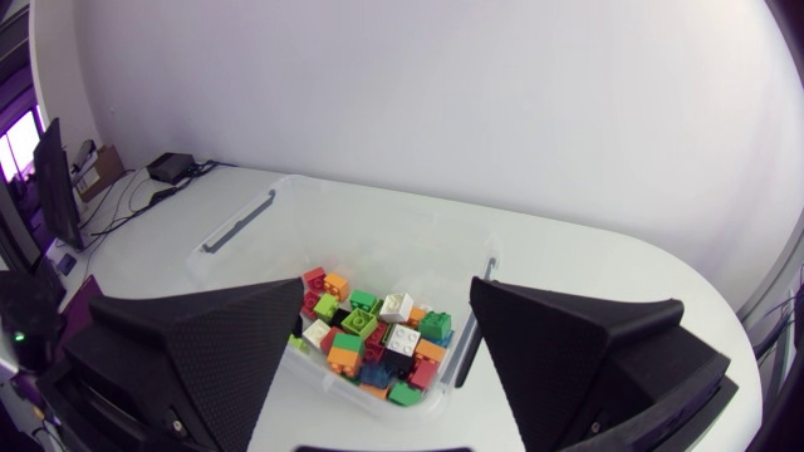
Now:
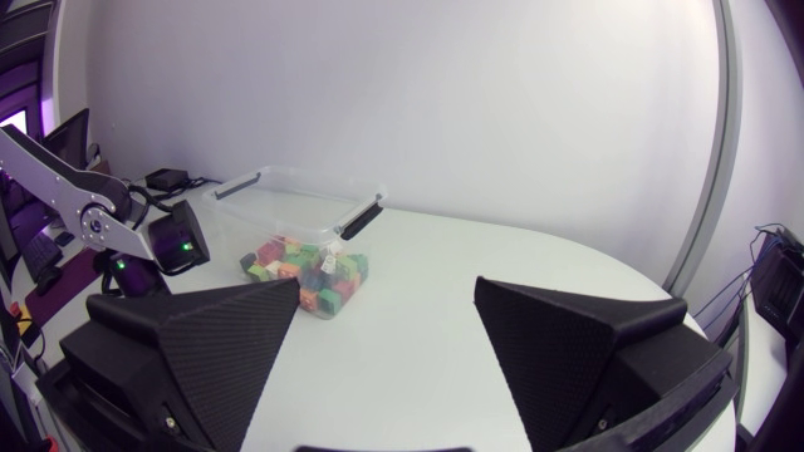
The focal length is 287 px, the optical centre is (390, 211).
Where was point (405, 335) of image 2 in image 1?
[506, 432]
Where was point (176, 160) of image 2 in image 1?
[180, 141]
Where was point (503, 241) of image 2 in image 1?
[603, 257]
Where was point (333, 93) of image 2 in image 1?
[373, 45]
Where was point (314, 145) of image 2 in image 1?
[350, 117]
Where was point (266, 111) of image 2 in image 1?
[279, 74]
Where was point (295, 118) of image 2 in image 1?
[320, 82]
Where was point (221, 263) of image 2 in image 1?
hidden
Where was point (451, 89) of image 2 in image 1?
[553, 46]
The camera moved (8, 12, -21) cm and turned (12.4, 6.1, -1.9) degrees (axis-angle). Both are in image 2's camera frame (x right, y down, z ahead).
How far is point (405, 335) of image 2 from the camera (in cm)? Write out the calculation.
In image 1: (506, 432)
Lens distortion: too large to triangulate
Estimated depth ~ 39.8 cm
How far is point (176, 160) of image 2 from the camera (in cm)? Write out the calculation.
In image 1: (180, 141)
Lens distortion: too large to triangulate
Estimated depth ~ 102.8 cm
